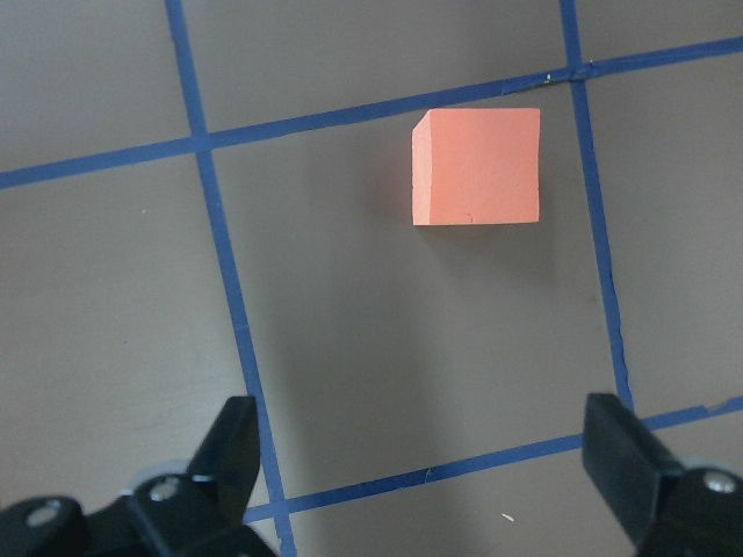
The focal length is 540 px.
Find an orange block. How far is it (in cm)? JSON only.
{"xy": [476, 156], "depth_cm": 29.8}
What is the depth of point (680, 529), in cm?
8.3
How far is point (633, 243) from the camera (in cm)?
36.8
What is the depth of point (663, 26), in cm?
35.9
